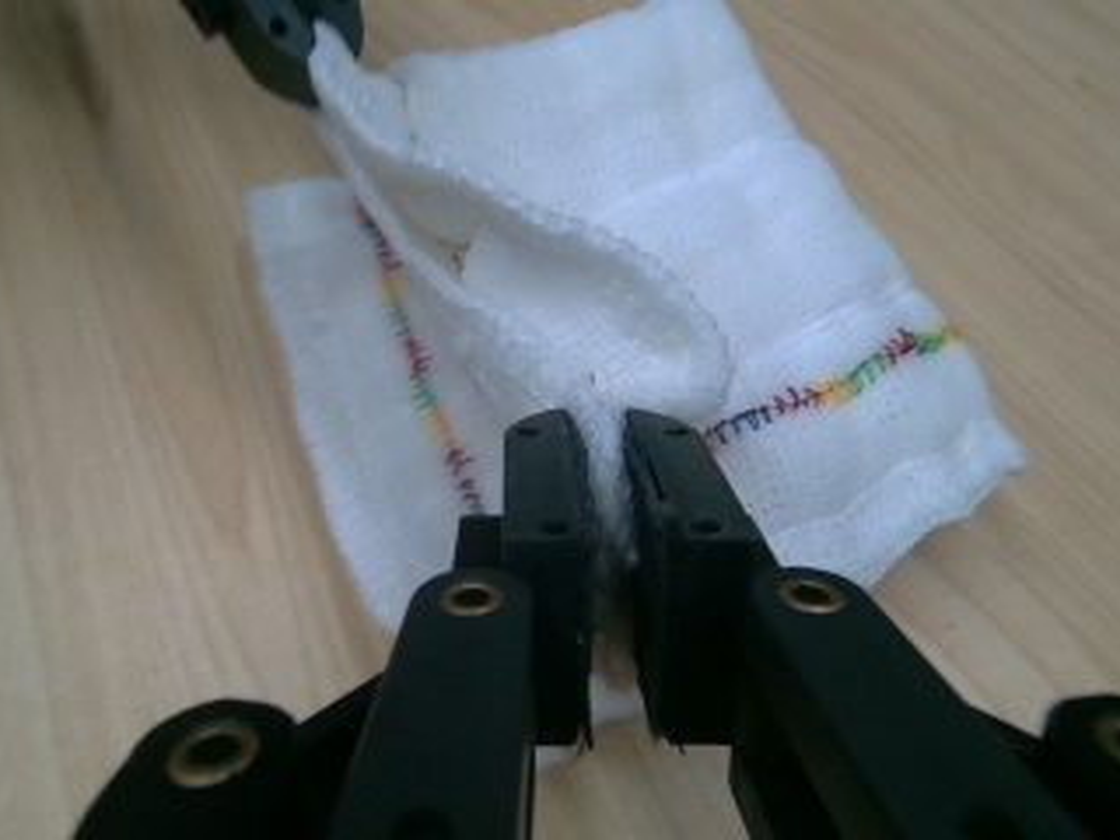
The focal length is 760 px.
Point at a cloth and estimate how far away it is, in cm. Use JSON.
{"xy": [554, 166], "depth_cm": 15.7}
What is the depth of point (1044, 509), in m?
0.166
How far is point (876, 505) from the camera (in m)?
0.116
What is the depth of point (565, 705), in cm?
7.5
